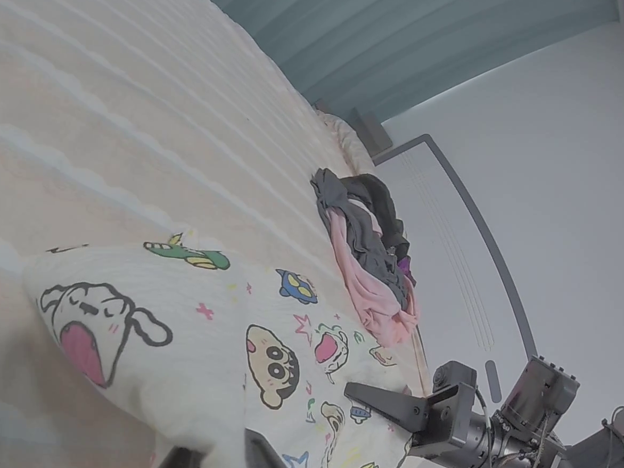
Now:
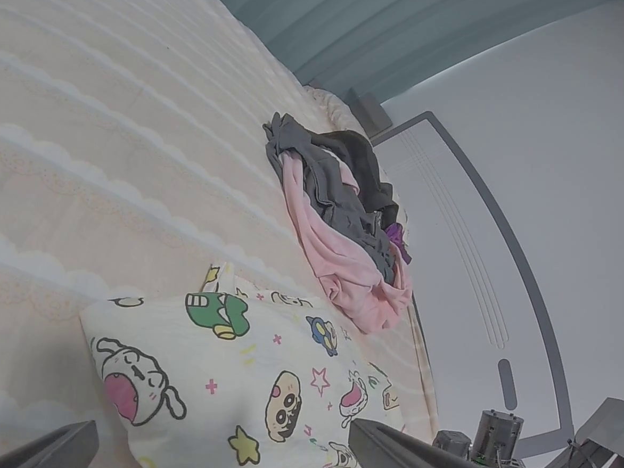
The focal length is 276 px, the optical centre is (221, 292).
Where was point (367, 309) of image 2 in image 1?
[389, 331]
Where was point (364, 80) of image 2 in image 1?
[367, 100]
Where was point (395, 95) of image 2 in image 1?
[395, 114]
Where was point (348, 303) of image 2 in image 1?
[377, 328]
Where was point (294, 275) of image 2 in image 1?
[346, 314]
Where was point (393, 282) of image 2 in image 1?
[407, 310]
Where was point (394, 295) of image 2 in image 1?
[408, 319]
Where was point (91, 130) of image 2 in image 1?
[245, 229]
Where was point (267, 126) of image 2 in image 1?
[313, 182]
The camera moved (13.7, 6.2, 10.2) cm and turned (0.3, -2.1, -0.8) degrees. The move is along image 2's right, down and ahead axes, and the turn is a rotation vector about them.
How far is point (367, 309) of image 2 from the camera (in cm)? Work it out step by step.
Same point in image 1: (389, 331)
Lens distortion: too large to triangulate
Depth by eye: about 41.0 cm
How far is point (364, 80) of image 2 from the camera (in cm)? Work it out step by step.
Same point in image 1: (367, 100)
Lens distortion: too large to triangulate
Depth by eye: about 124.0 cm
